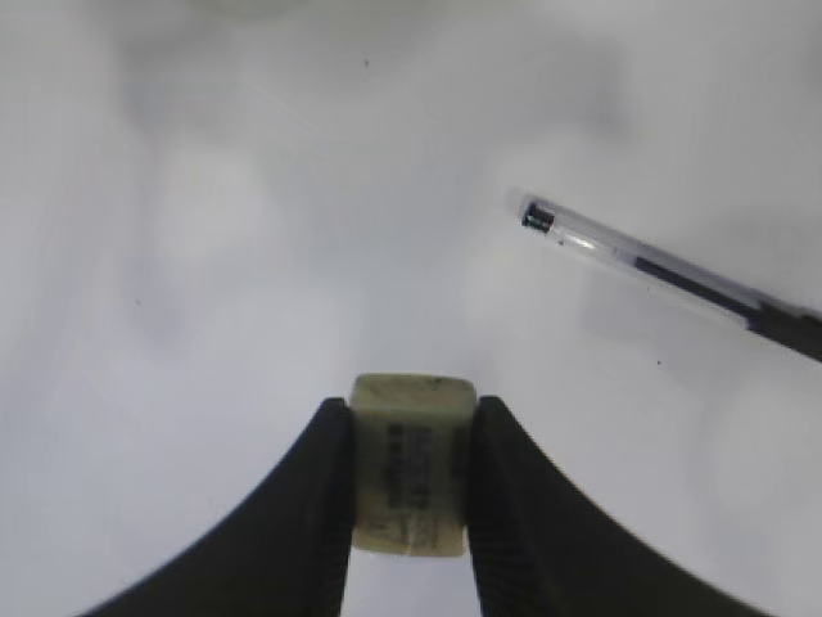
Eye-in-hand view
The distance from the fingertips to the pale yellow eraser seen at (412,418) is 1.7 cm.
